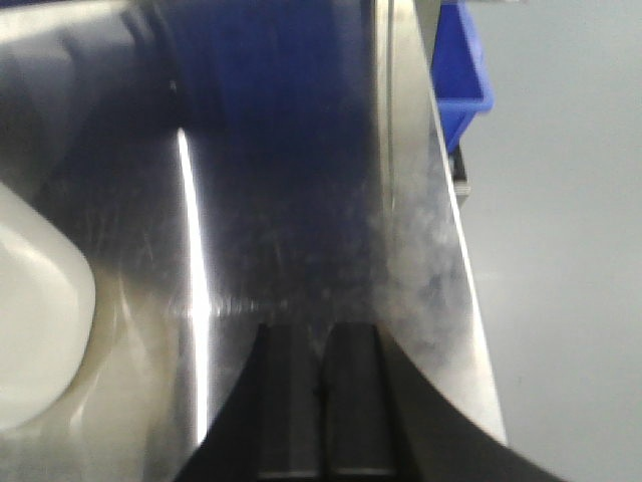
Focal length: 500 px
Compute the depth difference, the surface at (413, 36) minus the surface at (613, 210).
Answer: Around -77.3 centimeters.
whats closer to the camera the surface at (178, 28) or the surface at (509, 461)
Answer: The surface at (509, 461).
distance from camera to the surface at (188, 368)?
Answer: Around 28.9 centimeters.
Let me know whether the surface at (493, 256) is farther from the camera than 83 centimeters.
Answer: Yes.
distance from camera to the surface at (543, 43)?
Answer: Around 148.7 centimeters.
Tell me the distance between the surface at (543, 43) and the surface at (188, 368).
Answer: Around 154.0 centimeters.
